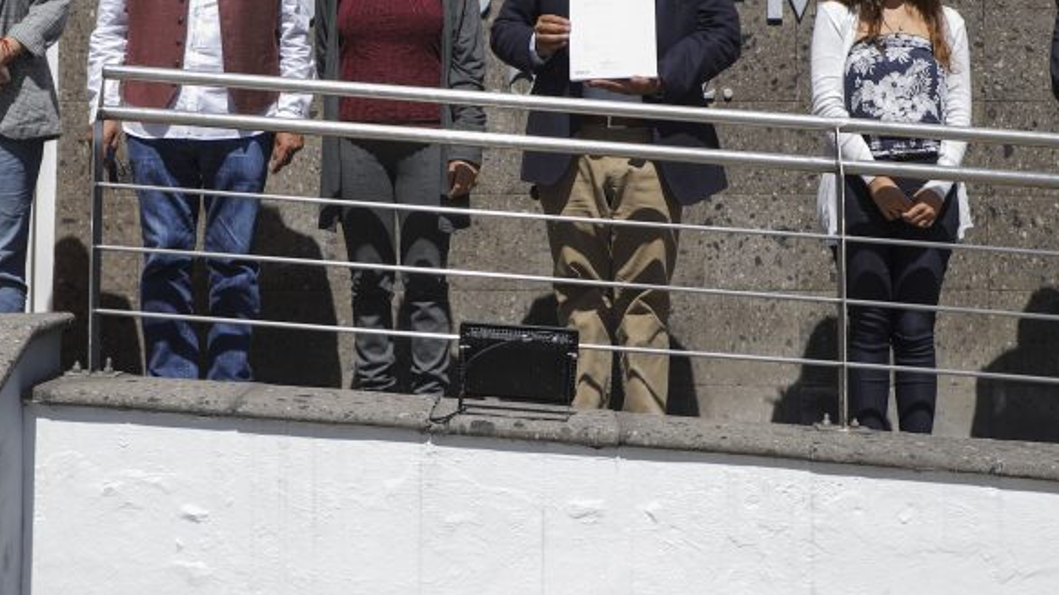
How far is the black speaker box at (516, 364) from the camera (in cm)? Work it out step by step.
Endpoints: (456, 358), (576, 367)
Actual span ≈ 32.4 cm
Span in the image = √((576 - 456)² + (367 - 358)²) = 120 px
Focal length ≈ 1550 px
Distance from the camera = focal length × actual span / span in the image = 1550 × 32.4 / 120 = 418.5 cm
